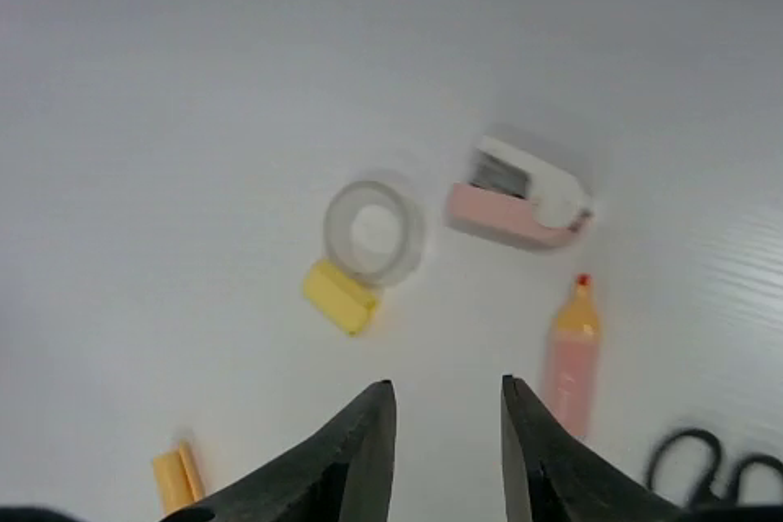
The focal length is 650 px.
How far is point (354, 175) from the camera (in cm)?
34.9
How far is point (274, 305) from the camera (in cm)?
35.6
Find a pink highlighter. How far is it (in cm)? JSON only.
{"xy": [570, 374], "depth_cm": 29.0}
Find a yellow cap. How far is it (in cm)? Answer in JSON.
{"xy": [338, 296], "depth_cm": 32.6}
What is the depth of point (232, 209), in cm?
37.3
